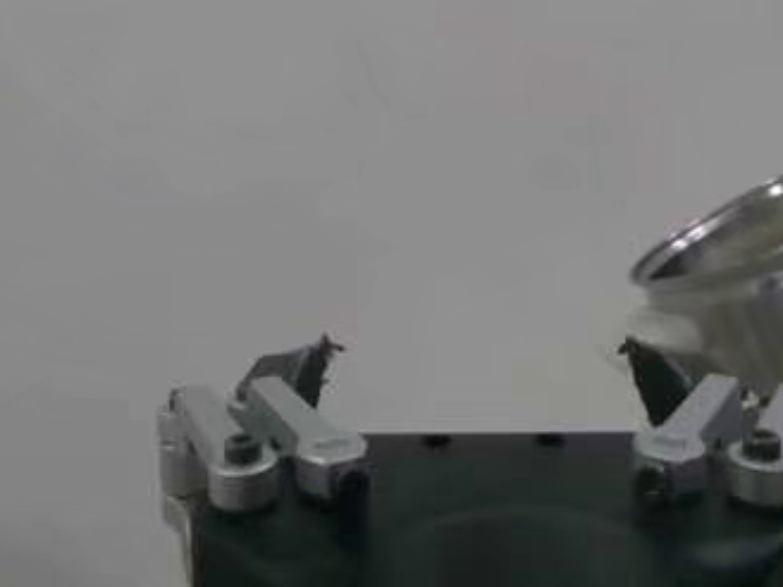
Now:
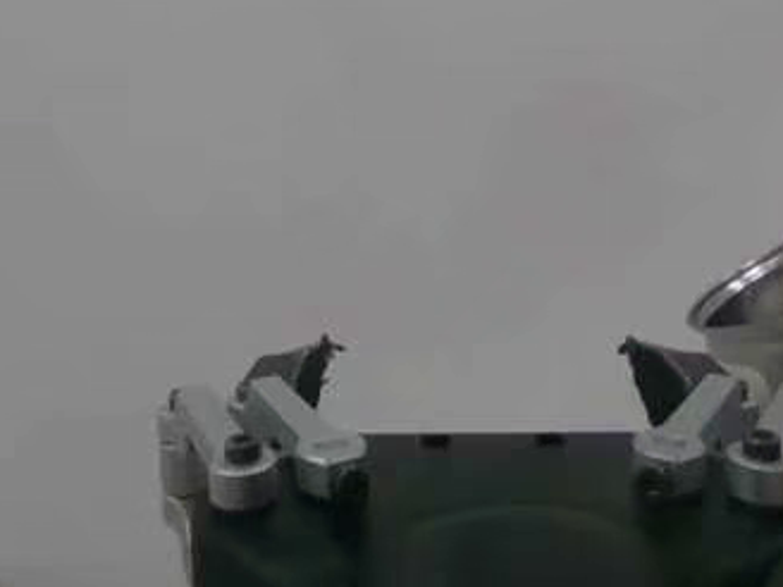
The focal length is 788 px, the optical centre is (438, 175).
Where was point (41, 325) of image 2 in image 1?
[0, 290]
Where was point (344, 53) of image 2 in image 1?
[304, 18]
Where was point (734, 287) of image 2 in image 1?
[678, 245]
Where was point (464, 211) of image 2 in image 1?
[423, 174]
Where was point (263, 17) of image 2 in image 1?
out of view
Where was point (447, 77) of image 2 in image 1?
[406, 42]
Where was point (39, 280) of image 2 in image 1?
out of view
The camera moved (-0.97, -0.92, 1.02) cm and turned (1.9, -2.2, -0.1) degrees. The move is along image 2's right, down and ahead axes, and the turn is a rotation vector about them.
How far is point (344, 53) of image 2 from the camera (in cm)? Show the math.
In image 1: (304, 18)
Lens distortion: small
Without the rotation = (304, 18) rotated by (-1.9, 2.2, 0.1) degrees = (336, 46)
Parallax in x = 336 - 344 = -8 px, too small to triangulate
Depth: about 73.0 cm
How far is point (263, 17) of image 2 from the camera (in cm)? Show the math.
In image 1: out of view, so can't triangulate
Depth: about 72.6 cm
